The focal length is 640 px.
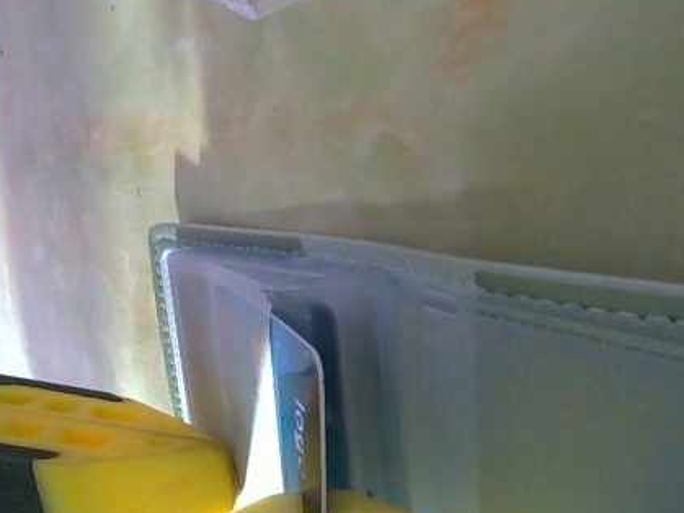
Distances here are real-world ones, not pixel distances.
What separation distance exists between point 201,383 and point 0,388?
47 millimetres

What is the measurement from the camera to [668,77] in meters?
0.065

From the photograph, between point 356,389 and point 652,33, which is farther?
point 356,389

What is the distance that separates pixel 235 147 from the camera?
0.425 ft

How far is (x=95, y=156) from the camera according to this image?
0.636 ft

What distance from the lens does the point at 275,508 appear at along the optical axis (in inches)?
3.23

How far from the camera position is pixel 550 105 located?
7.5cm

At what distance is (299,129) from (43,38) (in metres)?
0.144

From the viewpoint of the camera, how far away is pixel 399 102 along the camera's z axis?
93 millimetres

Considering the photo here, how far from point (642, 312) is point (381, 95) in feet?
0.155

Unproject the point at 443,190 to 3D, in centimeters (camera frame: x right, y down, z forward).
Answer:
(1.4, -0.9, 9.0)

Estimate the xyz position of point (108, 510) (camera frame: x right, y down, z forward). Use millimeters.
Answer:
(-42, 45, 109)

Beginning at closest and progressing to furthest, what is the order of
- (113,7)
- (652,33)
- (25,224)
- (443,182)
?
(652,33) → (443,182) → (113,7) → (25,224)

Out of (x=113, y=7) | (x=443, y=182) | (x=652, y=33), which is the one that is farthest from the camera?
(x=113, y=7)

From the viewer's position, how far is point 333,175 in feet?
0.353

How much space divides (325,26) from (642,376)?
0.223 ft

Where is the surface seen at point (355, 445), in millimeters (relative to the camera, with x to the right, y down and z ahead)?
(2, 33, 109)

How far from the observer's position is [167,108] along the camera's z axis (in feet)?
0.491

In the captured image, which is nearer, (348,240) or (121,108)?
(348,240)

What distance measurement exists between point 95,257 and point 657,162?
189 millimetres

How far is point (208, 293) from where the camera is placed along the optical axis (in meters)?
0.144

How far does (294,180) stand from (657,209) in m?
0.064
